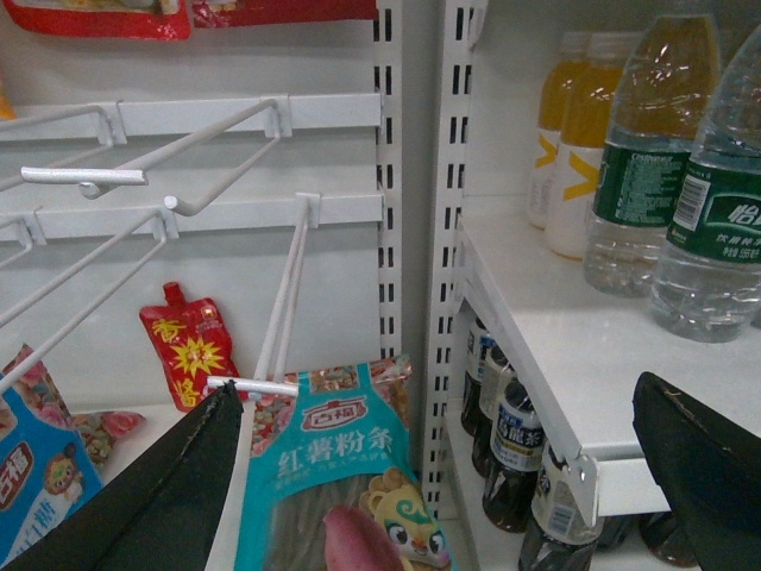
Along the gripper's pointing direction, the teal noodle packet seen at x=331, y=445 lies ahead of the fingertips by 10.9 in.
Distance from the fingertips to the teal snack bag seen at x=49, y=475: 15.4 in.
Relative to where the gripper currently aims, the teal noodle packet seen at x=331, y=445 lies 2.9 in left and 12.5 in down.
